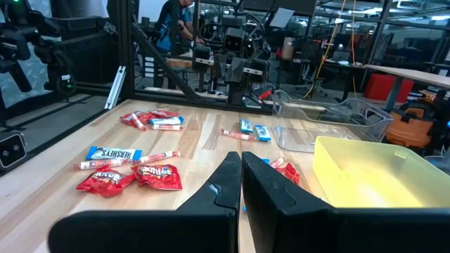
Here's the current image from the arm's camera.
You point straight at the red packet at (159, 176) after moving 114 mm to the left and 153 mm down.
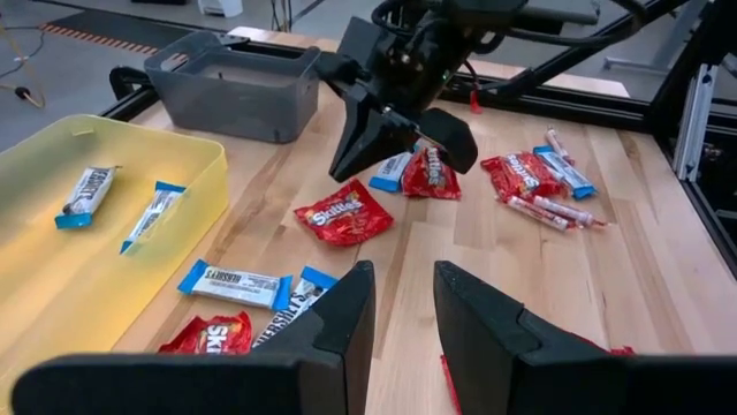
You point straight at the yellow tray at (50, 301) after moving 275 mm to the left and 118 mm down.
